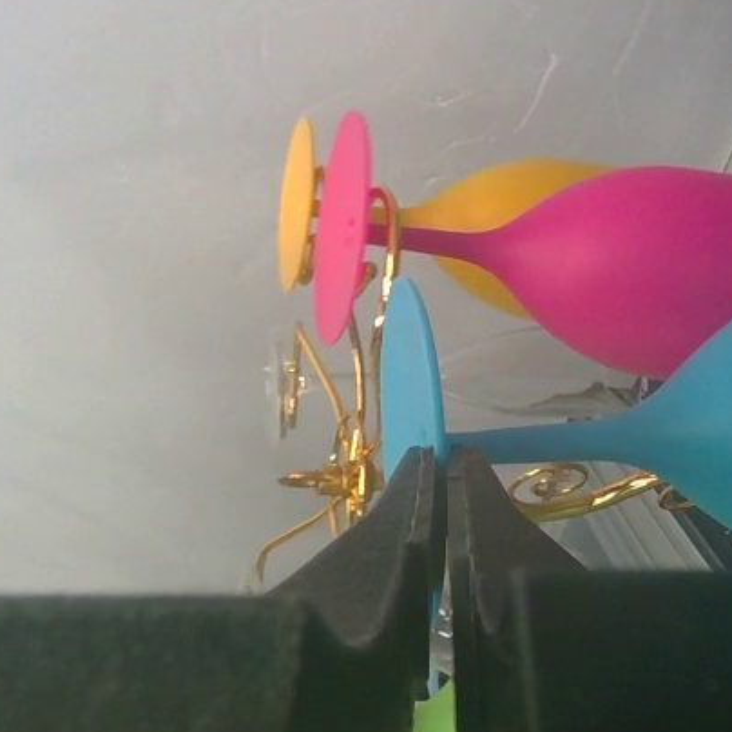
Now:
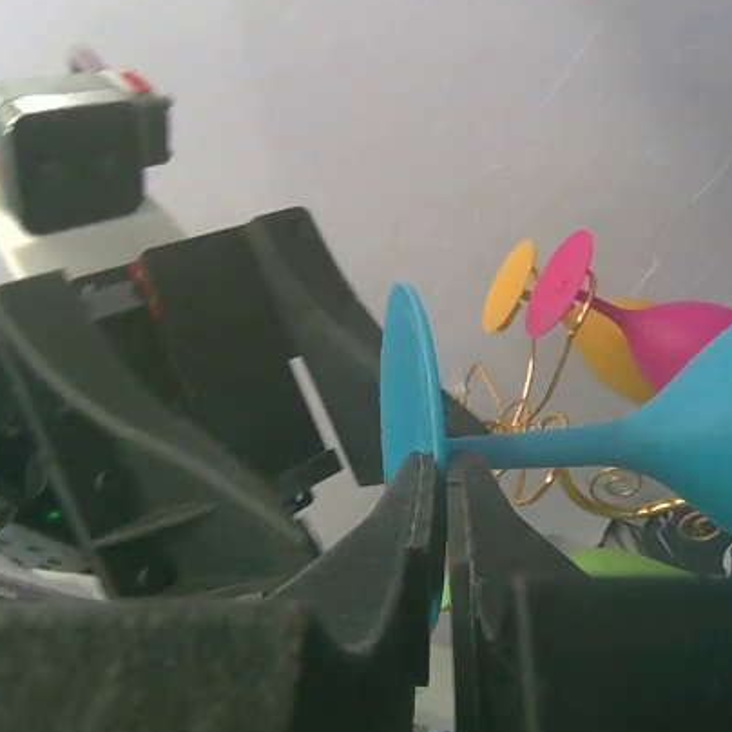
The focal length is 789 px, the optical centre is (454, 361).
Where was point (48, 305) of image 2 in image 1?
moved
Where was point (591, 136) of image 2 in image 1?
out of view
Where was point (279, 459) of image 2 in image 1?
moved
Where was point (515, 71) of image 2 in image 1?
out of view
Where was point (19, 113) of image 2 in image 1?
moved
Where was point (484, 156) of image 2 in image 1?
out of view
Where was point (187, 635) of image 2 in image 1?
on the gripper
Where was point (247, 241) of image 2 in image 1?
moved
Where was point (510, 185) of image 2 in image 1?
out of view
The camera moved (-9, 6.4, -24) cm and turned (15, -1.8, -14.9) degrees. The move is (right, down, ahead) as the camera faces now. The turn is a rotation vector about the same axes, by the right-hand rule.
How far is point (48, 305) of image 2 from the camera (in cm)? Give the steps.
Same point in image 1: it moved, so can't triangulate
Depth by eye ≈ 21.7 cm
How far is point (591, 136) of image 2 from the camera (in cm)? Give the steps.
Same point in image 1: out of view, so can't triangulate
Depth by eye ≈ 76.8 cm
